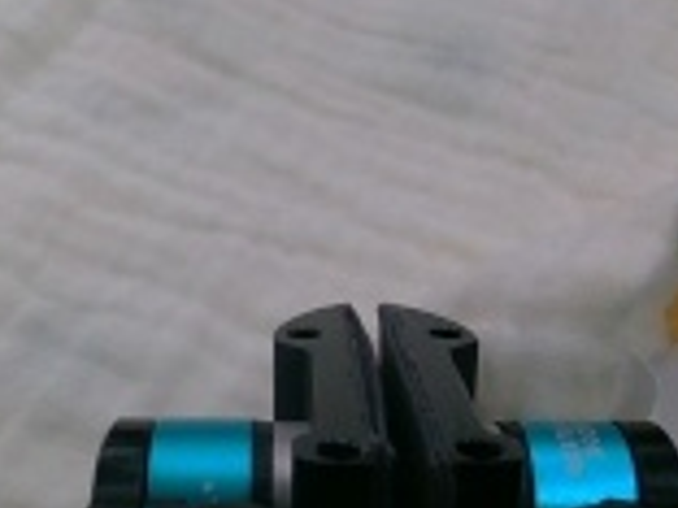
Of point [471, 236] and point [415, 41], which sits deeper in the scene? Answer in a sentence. Of the pair point [471, 236] and point [415, 41], the one farther out is point [415, 41].
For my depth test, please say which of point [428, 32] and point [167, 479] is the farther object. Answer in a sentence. Out of point [428, 32] and point [167, 479], the one further from the camera is point [428, 32].
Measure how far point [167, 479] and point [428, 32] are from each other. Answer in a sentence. The distance from point [167, 479] to point [428, 32] is 11.1 centimetres.
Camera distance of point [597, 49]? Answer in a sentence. The camera sees point [597, 49] at a depth of 17.4 centimetres.
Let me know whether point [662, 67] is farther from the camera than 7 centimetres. Yes
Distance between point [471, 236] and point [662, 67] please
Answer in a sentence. distance from point [471, 236] to point [662, 67] is roughly 5.6 centimetres
